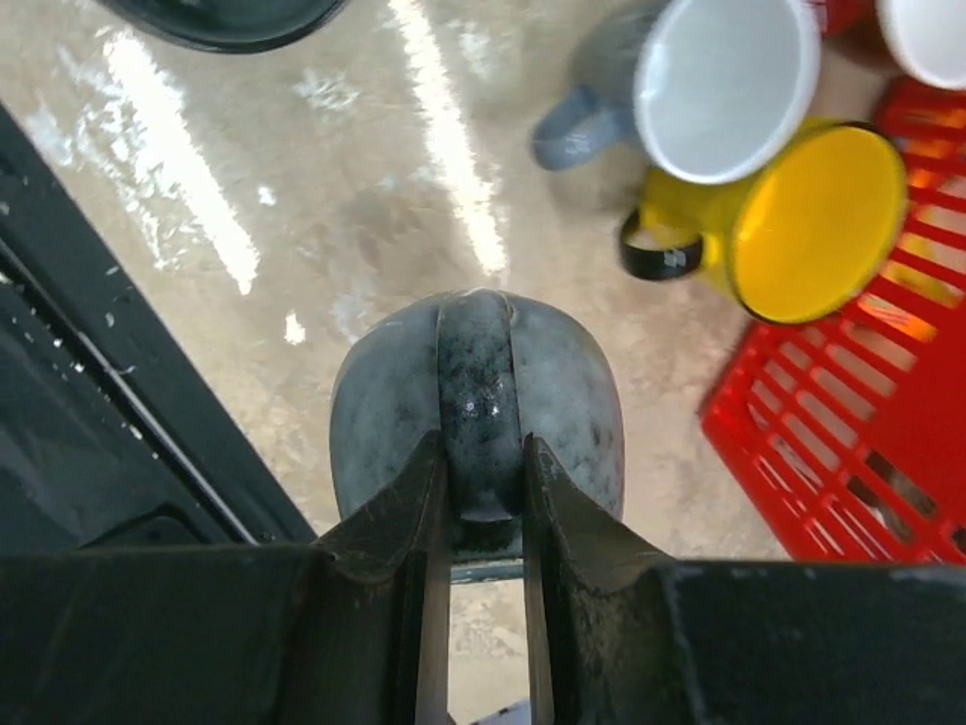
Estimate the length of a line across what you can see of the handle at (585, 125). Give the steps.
True size ≈ 3.2 cm
Edges: (545, 168), (607, 103)
Apparent size = √((607 - 545)² + (168 - 103)²) = 90 px
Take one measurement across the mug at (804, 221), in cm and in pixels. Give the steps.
True size ≈ 12.1 cm
Edges: (634, 274), (905, 191)
Apparent size = √((905 - 634)² + (274 - 191)²) = 283 px
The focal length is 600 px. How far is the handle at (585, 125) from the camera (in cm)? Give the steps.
Distance = focal length · true size / apparent size = 600 · 3.2 / 90 = 21.3 cm
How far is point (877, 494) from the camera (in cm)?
26.8
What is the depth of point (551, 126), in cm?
24.1
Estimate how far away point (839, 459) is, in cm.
29.0
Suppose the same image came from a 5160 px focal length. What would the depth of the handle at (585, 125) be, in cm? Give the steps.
Distance = focal length · true size / apparent size = 5160 · 3.2 / 90 = 183.5 cm
